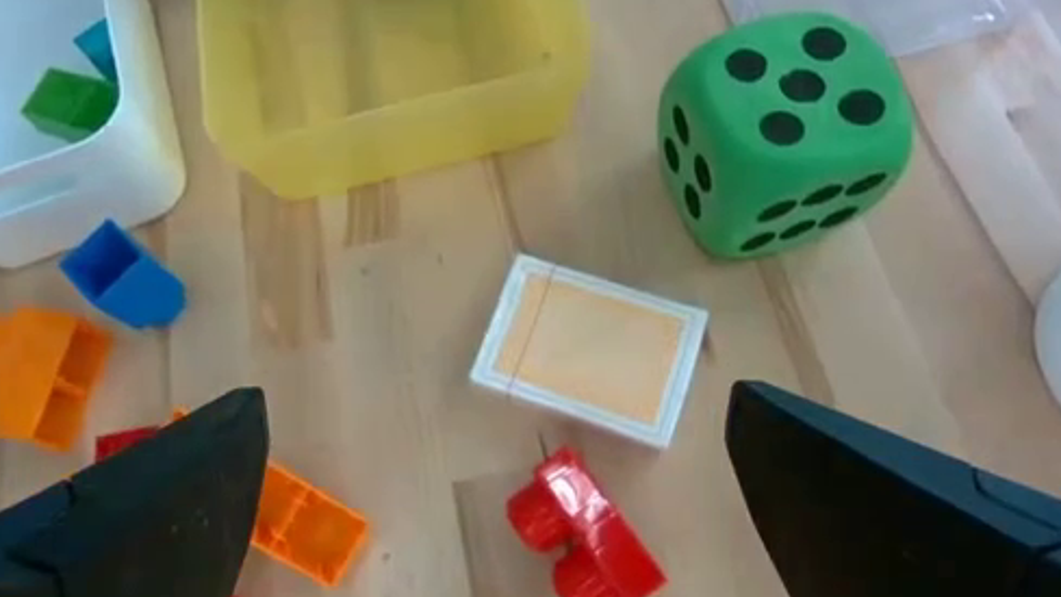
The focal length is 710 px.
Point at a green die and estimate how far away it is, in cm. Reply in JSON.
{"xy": [786, 120], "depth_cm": 27.6}
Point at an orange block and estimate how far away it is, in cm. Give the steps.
Pixel: (44, 348)
Edge pixels: (20, 440), (52, 311)
Size in the image = √((52 - 20)² + (440 - 311)²) = 133 px
Physical size ≈ 6.2 cm
Depth = focal length · physical size / size in the image = 710 · 6.2 / 133 = 33.1 cm
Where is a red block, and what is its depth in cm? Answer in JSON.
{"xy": [608, 572], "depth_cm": 27.0}
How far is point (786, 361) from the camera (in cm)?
32.1
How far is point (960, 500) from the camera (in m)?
0.068
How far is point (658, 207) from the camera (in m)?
0.356
